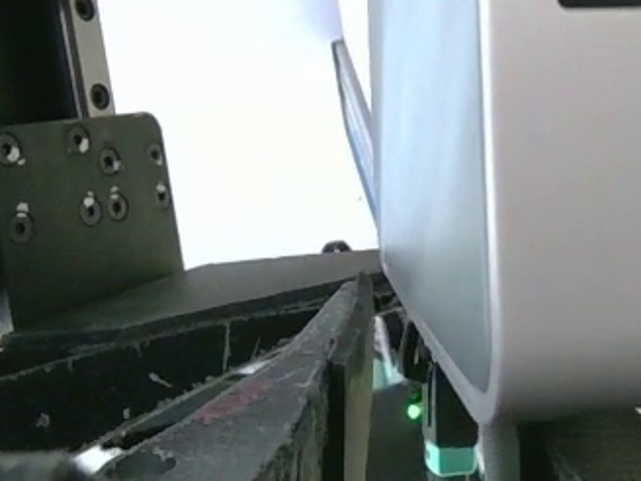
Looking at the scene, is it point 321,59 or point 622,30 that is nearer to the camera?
point 622,30

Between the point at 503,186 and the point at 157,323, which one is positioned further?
the point at 157,323

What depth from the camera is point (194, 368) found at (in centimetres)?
15.2

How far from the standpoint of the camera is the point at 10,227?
0.169 meters

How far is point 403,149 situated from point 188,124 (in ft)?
1.812

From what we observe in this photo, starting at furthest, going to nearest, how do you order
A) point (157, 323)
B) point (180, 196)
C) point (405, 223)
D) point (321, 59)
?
point (180, 196), point (321, 59), point (157, 323), point (405, 223)

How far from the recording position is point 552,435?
8.1 centimetres

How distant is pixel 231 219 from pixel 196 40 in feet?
0.547

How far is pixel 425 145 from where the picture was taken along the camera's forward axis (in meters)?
0.101

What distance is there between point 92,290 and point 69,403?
43mm

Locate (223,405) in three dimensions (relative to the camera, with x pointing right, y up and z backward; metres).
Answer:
(-0.010, -0.017, -0.094)

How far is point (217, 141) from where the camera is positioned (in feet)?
2.198

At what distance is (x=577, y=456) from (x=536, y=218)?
0.022 m

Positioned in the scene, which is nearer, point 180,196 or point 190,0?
point 190,0

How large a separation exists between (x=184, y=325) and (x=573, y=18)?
10.1 centimetres

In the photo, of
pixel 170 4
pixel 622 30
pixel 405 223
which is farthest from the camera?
pixel 170 4

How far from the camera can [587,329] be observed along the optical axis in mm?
72

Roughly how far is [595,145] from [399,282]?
0.067 m

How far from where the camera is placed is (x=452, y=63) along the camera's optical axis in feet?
0.266

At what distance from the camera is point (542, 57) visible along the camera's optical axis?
0.068m

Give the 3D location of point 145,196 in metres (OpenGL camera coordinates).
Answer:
(-0.039, 0.010, -0.199)

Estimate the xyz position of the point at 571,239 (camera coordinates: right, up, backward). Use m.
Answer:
(0.022, 0.000, -0.071)

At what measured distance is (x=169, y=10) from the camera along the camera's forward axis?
592mm
